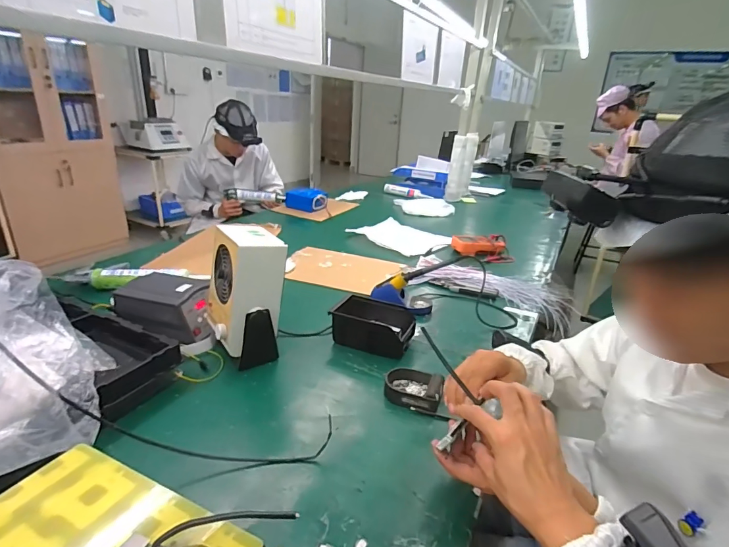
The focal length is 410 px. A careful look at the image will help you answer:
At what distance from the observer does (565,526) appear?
1.166 feet

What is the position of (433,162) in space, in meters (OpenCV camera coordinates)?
(0.415, -0.663, 2.446)

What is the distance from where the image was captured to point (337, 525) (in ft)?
1.626

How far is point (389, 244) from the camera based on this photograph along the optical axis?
4.854 ft

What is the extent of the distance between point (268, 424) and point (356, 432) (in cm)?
14.3

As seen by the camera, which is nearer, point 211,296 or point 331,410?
point 331,410

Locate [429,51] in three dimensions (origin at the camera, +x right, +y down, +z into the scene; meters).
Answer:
(0.231, -0.790, 1.455)

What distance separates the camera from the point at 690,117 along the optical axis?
39.4cm

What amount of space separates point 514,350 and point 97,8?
2.466ft

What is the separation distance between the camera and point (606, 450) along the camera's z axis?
59.8cm

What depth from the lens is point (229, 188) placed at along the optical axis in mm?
2095

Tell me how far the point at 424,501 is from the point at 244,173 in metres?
1.871

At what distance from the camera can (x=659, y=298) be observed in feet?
1.389

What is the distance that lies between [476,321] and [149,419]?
72.8cm

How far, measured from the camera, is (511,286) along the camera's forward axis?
118.6 cm

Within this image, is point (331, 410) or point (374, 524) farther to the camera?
point (331, 410)

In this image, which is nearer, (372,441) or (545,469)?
(545,469)

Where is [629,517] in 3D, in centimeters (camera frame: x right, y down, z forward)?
(22.8, 20.9, 35.1)

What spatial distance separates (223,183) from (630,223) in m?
1.964

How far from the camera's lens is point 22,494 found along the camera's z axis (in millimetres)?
367

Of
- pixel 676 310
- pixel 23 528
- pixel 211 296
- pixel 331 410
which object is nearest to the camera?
pixel 23 528

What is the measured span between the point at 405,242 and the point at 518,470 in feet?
3.741

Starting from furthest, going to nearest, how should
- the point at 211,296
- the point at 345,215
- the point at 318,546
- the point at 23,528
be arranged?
the point at 345,215 → the point at 211,296 → the point at 318,546 → the point at 23,528
